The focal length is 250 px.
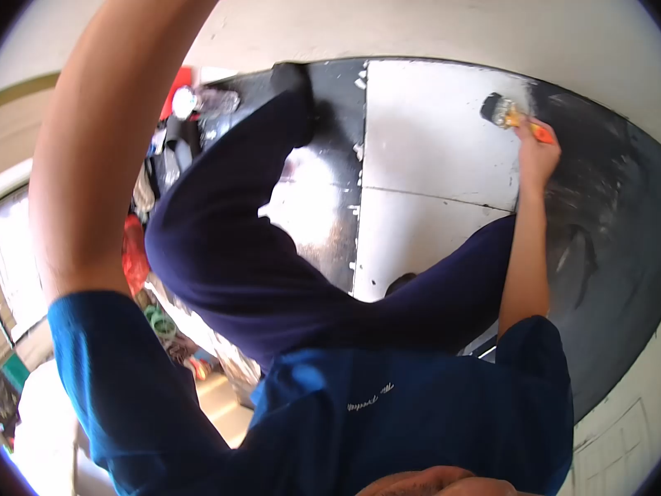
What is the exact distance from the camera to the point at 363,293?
0.75m

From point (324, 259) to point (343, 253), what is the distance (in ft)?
0.21

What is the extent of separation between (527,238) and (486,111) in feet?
0.92

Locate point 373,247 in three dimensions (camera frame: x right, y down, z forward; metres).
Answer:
(0.117, -0.002, 0.682)

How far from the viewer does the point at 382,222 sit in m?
0.64

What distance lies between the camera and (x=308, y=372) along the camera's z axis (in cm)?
29.3

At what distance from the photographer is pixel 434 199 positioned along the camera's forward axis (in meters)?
0.57

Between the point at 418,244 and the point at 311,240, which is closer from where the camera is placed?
the point at 418,244

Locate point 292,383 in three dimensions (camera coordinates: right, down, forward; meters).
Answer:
(-0.050, 0.179, 0.298)

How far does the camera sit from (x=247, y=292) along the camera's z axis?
295 millimetres

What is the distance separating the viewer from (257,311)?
0.31 meters

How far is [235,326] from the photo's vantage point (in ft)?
1.03

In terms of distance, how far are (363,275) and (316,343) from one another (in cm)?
40.5

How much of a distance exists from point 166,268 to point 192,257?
0.03 metres

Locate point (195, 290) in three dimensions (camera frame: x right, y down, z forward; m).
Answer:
(-0.144, 0.046, 0.241)

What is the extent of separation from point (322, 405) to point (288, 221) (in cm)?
58.6

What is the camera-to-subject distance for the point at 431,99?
18.48 inches

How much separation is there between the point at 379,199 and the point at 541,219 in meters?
0.40

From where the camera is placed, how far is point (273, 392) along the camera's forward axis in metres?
0.29
